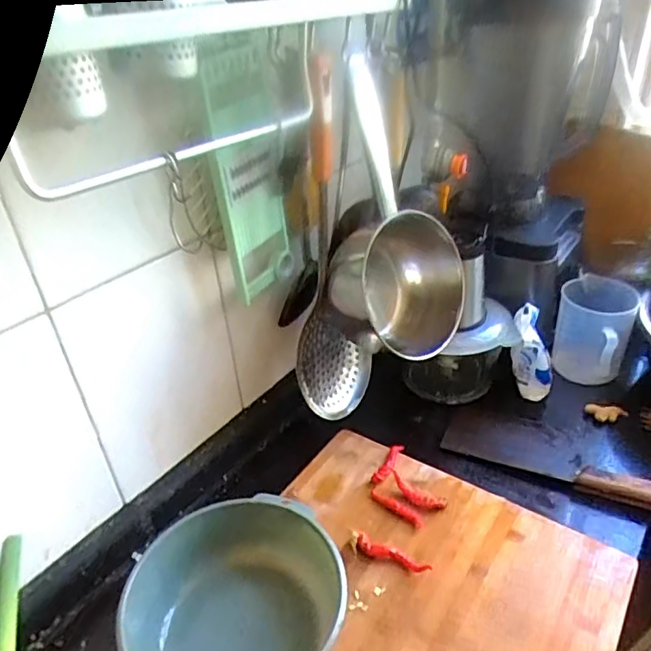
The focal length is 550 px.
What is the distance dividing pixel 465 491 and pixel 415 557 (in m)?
0.114

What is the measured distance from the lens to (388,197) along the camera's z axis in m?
0.664

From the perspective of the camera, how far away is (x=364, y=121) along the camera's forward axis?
635 millimetres

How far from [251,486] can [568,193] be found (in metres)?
0.687

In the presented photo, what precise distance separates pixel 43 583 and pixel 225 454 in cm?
26.6

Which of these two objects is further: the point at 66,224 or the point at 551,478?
the point at 551,478

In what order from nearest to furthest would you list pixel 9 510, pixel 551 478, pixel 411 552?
pixel 9 510, pixel 411 552, pixel 551 478

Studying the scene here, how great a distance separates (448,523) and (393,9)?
60.7 centimetres

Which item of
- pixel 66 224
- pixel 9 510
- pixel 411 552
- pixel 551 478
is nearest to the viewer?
pixel 66 224

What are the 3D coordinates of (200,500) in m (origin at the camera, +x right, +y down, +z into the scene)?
(-0.168, 0.235, 0.731)

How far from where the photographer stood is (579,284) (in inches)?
34.34

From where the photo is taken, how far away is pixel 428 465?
72.6 centimetres

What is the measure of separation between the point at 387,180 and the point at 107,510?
0.501 meters

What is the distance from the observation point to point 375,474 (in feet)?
2.282

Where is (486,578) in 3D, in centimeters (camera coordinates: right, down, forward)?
(17.3, 27.2, 58.7)

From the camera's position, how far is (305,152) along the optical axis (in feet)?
1.962

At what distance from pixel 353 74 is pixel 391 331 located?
0.321m

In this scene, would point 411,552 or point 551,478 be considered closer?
point 411,552

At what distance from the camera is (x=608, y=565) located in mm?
589

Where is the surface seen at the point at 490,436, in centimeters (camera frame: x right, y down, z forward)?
(24.0, 16.1, 79.1)

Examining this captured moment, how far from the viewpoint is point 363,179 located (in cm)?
68.2

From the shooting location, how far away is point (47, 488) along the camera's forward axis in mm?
572

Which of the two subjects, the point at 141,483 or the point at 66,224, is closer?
the point at 66,224
